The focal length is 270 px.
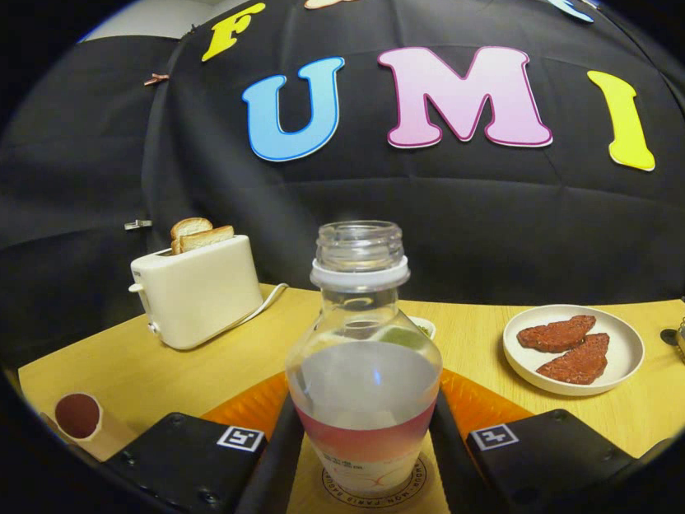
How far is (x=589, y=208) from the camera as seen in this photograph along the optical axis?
35.1 cm

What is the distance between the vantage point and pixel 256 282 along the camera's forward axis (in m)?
0.480

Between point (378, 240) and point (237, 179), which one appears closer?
point (378, 240)

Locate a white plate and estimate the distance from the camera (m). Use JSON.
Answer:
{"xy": [572, 349], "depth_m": 0.201}

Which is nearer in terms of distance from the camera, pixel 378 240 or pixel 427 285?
pixel 378 240

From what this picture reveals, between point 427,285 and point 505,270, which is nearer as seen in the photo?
point 505,270

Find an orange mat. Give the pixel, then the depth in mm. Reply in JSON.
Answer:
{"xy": [483, 404], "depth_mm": 87}

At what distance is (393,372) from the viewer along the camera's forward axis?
0.084 m

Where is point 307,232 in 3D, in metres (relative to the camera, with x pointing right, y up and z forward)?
(-0.083, 0.065, 0.629)

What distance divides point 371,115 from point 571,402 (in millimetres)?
624

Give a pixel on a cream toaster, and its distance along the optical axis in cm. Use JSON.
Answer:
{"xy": [198, 290], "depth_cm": 36.3}

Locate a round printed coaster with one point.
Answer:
(374, 496)

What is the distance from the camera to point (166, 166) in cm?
80.9

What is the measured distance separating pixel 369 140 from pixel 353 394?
54.2cm

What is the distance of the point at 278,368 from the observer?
0.302 meters

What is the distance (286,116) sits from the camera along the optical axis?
570mm

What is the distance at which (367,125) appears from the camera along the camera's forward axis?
1.640 feet

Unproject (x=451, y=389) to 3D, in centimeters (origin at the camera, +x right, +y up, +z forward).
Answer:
(5.0, -7.2, 10.6)

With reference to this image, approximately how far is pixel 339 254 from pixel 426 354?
54 mm

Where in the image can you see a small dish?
[424,325]

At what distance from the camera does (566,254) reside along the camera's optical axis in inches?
15.63

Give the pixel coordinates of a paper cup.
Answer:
(78, 418)

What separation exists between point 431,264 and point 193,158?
81.4 centimetres
